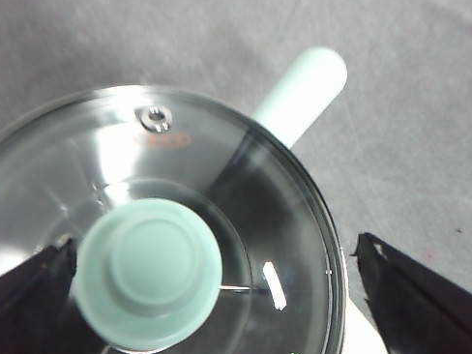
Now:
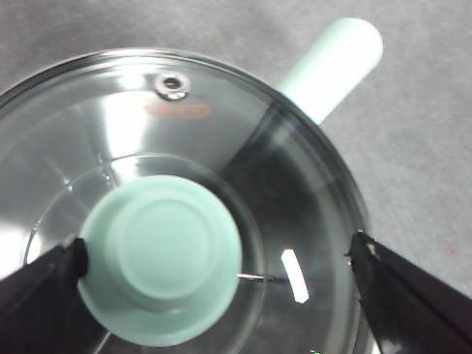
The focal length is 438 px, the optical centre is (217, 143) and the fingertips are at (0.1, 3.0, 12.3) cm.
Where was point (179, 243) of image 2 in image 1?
[168, 257]
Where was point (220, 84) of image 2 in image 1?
[200, 115]
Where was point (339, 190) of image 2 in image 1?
[310, 206]
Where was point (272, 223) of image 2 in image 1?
[254, 238]
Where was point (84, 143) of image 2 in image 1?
[79, 173]
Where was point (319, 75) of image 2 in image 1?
[291, 101]
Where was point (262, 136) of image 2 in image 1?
[241, 160]
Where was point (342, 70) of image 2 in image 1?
[312, 95]
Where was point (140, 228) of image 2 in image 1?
[130, 244]
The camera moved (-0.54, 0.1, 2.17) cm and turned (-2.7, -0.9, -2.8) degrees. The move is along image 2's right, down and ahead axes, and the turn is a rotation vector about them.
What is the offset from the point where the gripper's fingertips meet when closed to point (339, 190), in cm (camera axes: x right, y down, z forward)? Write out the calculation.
Same point in image 1: (310, 206)
Lens distortion: small
With the camera's turn undone = (310, 206) rotated by (2.7, 0.9, 2.8) degrees = (314, 190)
Disparity in x = 314 - 339 = -25 px
Pixels from centre = 314 - 217 = 97 px
Depth = (focal length * move right - pixels from centre * move ahead) / disparity = (438 * (-0.54) - 97 * 2.17) / (-25) = (-236.52 - 210.49) / (-25) = -447.01 / (-25) = 17.9 cm
Right of the camera = (x - centre x) * depth / focal length = (339 - 217) * 17.9 / 438 = 5.0 cm
Down from the camera = (y - centre y) * depth / focal length = (190 - 143) * 17.9 / 438 = 1.9 cm
Offset = (right, down, depth) - fingertips = (5.0, 1.9, 17.9) - (0.1, 3.0, 12.3) = (4.9, -1.1, 5.6) cm
If I closed now, would that point be between the fingertips? no
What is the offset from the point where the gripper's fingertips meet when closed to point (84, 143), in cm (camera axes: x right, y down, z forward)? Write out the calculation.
Same point in image 1: (79, 173)
Lens distortion: small
With the camera's turn undone = (79, 173) rotated by (2.7, 0.9, 2.8) degrees = (86, 146)
Disparity in y = 146 - 143 = 3 px, too small to triangulate
Estimated depth ~ 17.0 cm
Right of the camera = (x - centre x) * depth / focal length = (84 - 217) * 17.0 / 438 = -5.2 cm
Down from the camera = (y - centre y) * depth / focal length = (143 - 143) * 17.0 / 438 = 0.0 cm
Offset = (right, down, depth) - fingertips = (-5.2, 0.0, 17.0) - (0.1, 3.0, 12.3) = (-5.3, -3.0, 4.7) cm
If I closed now, would that point be between the fingertips? no
